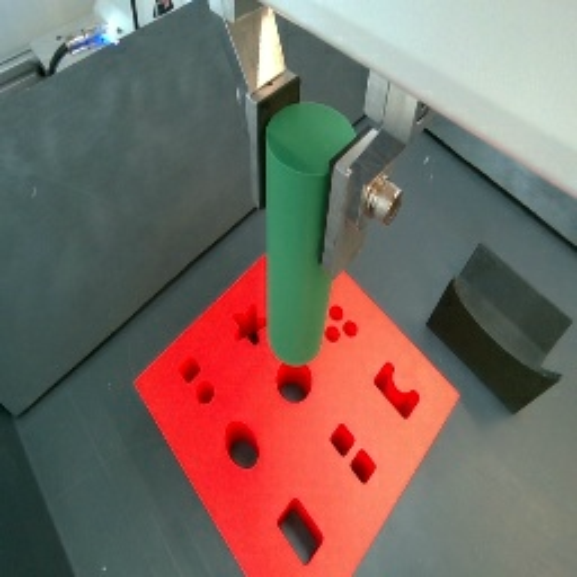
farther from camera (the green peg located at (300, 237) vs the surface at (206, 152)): The surface at (206, 152)
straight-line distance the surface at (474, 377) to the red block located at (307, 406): 0.211 m
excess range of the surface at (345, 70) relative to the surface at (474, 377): 0.139 m
